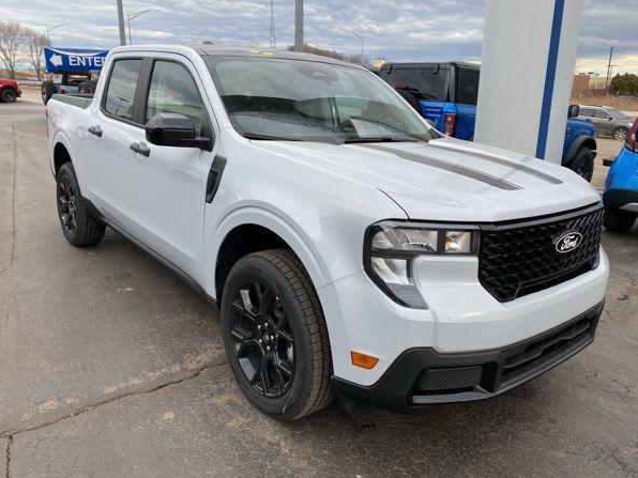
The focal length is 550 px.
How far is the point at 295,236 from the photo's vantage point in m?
2.36

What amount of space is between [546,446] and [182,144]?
237cm

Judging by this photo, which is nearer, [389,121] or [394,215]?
[394,215]

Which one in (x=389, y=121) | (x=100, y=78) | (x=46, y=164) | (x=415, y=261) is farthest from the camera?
(x=46, y=164)

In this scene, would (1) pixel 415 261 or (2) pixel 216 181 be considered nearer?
(1) pixel 415 261

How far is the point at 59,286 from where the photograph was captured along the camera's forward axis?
445 centimetres

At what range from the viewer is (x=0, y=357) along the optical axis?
10.9 feet

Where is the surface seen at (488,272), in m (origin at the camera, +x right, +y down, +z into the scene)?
(0.67, 0.13, 2.17)

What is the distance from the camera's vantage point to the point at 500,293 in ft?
7.23

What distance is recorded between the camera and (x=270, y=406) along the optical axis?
267 cm

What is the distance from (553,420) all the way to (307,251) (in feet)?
5.33

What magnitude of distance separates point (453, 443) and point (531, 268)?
0.95 m

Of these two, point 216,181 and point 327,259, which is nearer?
point 327,259

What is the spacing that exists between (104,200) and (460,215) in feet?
10.7

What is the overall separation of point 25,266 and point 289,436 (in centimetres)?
341

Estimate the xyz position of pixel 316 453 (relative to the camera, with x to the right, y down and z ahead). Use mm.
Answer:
(-12, 990, 2535)

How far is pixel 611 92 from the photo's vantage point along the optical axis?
199 feet

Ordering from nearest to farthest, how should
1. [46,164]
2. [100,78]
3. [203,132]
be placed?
[203,132] → [100,78] → [46,164]

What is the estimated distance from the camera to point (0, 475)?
2.36m

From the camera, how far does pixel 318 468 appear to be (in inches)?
96.0

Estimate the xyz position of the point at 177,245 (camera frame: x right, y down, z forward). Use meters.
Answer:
(-0.87, 0.04, 3.39)

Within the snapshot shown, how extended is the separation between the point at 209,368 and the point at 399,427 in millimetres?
1184

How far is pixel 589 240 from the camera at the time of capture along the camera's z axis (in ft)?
8.62
